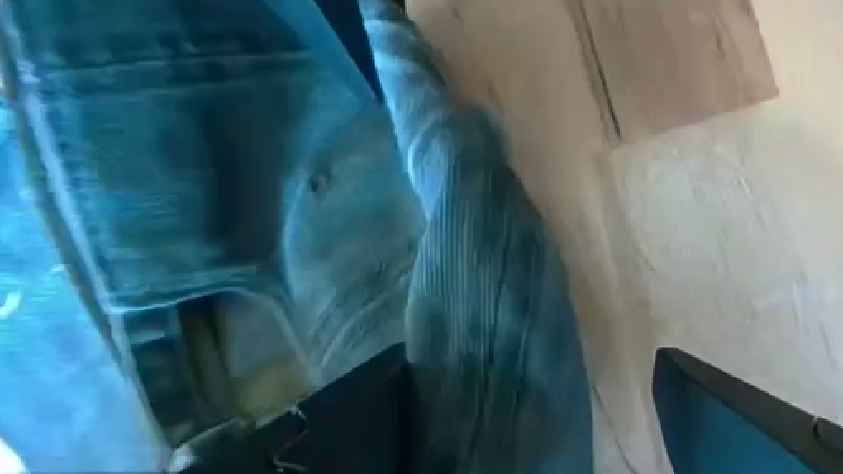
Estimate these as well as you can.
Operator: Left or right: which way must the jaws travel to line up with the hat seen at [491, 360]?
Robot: Left.
